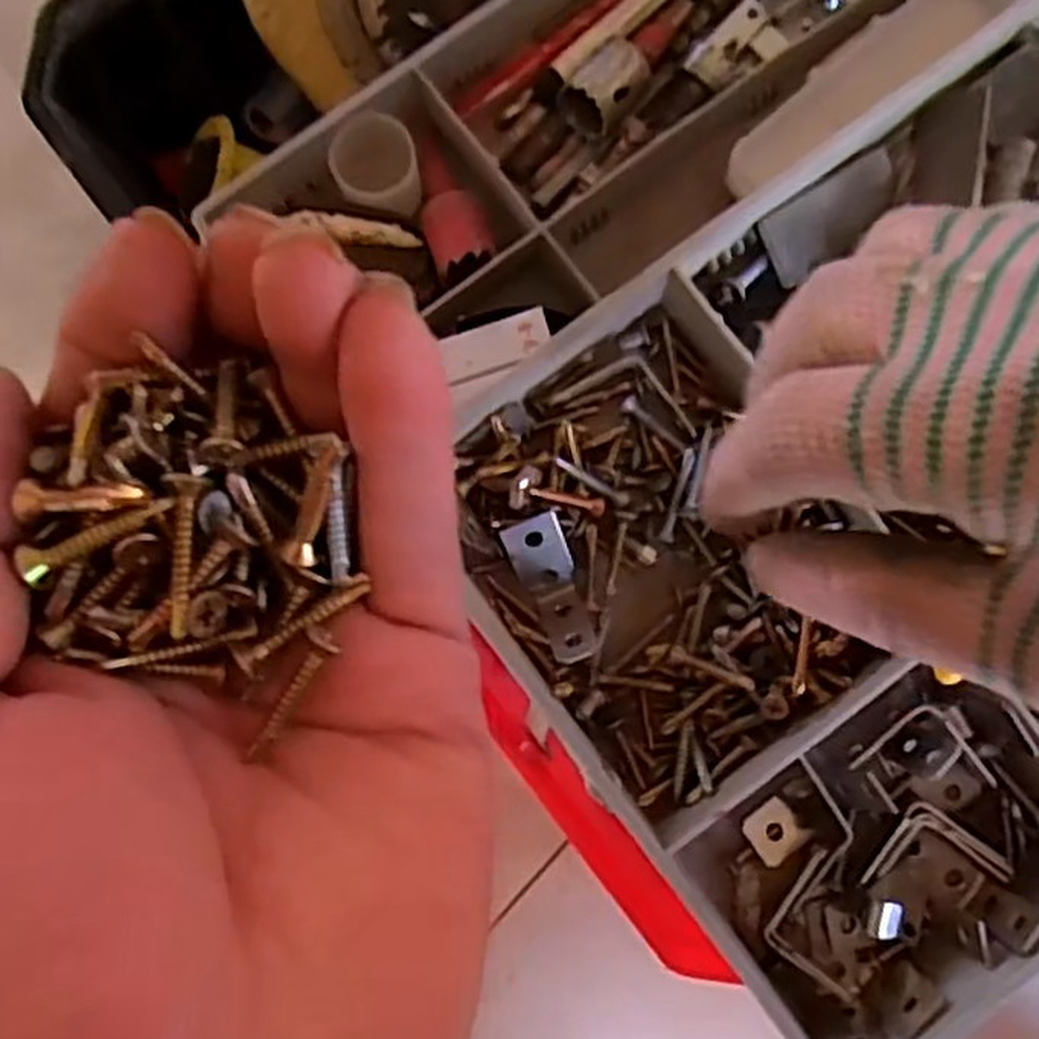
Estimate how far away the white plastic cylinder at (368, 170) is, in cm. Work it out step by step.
Endpoints: (375, 111), (375, 210)
Real size ~ 3.8 cm
Size in the image = 210 - 111 = 99 px
Focal length ~ 950 px
Depth = focal length * real size / size in the image = 950 * 3.8 / 99 = 36.5 cm
